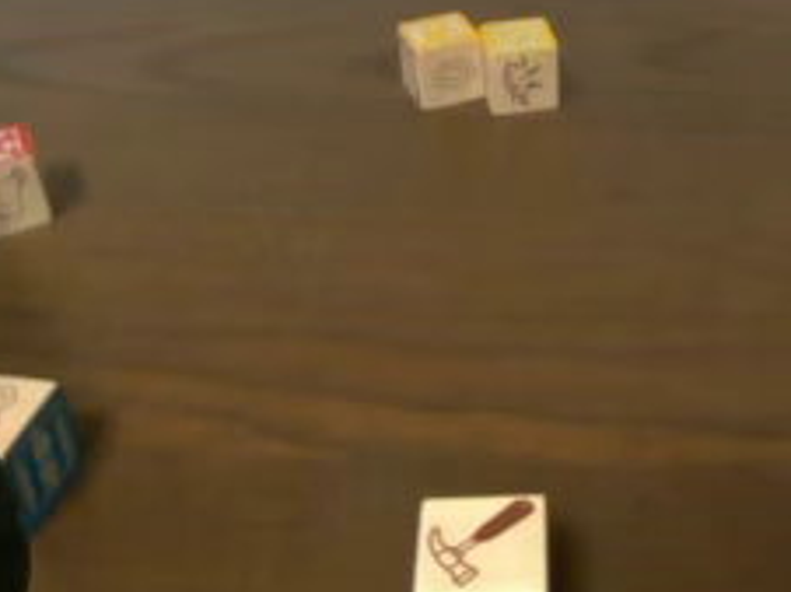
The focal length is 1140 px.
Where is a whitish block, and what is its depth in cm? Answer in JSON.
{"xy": [519, 36], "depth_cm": 48.4}
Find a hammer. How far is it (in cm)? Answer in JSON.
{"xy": [519, 509], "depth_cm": 26.7}
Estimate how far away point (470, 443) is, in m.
0.33
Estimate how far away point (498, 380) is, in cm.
34.8
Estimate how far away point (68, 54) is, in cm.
54.7
